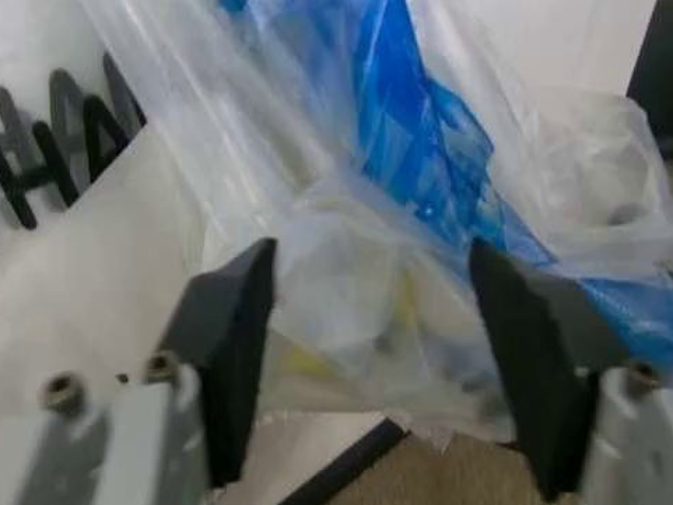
I need to know which of pixel (535, 20) and pixel (644, 0) is farther from the camera.
Answer: pixel (644, 0)
Estimate the distance that separates pixel (112, 95) and pixel (572, 76).
Answer: 16.8 in
Who's farther from the camera here, pixel (158, 262) or pixel (35, 102)?
Answer: pixel (158, 262)
Give me the depth of pixel (112, 95).
Answer: 6.8 in
Please identify which of pixel (642, 91) and pixel (572, 76) is nearest the camera.
Answer: pixel (572, 76)
Q: distance between pixel (35, 102) and pixel (642, 91)?
Answer: 44.7 in
